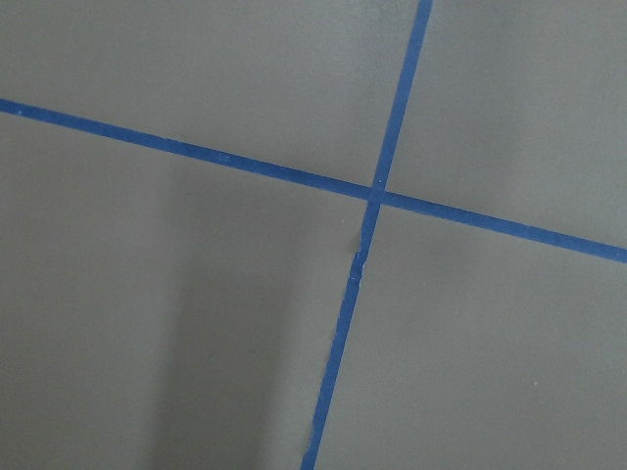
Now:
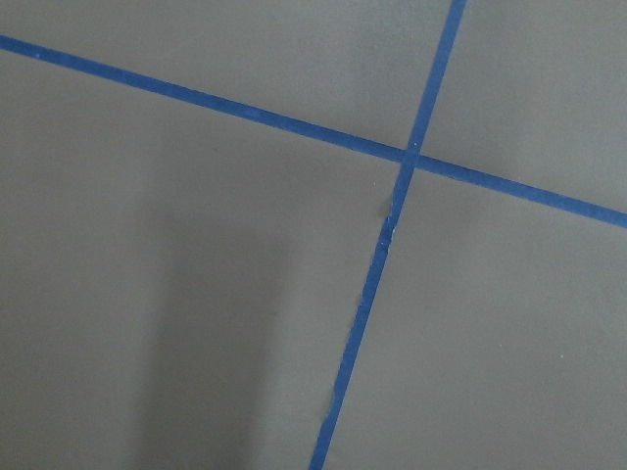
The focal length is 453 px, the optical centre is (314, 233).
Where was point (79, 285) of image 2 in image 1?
[64, 329]
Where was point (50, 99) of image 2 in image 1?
[32, 153]
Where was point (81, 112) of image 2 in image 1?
[62, 164]
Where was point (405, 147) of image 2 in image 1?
[370, 184]
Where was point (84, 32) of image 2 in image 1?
[62, 89]
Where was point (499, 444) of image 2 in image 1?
out of view
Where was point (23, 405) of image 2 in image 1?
[13, 448]
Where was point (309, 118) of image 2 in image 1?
[277, 161]
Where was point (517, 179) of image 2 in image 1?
[481, 211]
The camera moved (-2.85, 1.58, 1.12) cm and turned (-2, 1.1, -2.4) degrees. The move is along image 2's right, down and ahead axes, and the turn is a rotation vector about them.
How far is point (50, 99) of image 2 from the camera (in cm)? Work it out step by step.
Same point in image 1: (32, 153)
Lens distortion: small
Without the rotation = (32, 153) rotated by (2, -1.1, 2.4) degrees = (22, 123)
Disparity in x = 22 - 50 = -28 px
Pixels from centre = 22 - 314 = -292 px
Depth = (focal length * move right - pixels from centre * move ahead) / disparity = (453 * (-2.85) - (-292) * 1.12) / (-28) = (-1291.05 - (-327.04)) / (-28) = -964.01 / (-28) = 34.4 cm
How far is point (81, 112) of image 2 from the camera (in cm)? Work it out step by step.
Same point in image 1: (62, 164)
Lens distortion: small
Without the rotation = (62, 164) rotated by (2, -1.1, 2.4) degrees = (52, 136)
Disparity in x = 52 - 81 = -29 px
Pixels from centre = 52 - 314 = -262 px
Depth = (focal length * move right - pixels from centre * move ahead) / disparity = (453 * (-2.85) - (-262) * 1.12) / (-29) = (-1291.05 - (-293.44)) / (-29) = -997.61 / (-29) = 34.4 cm
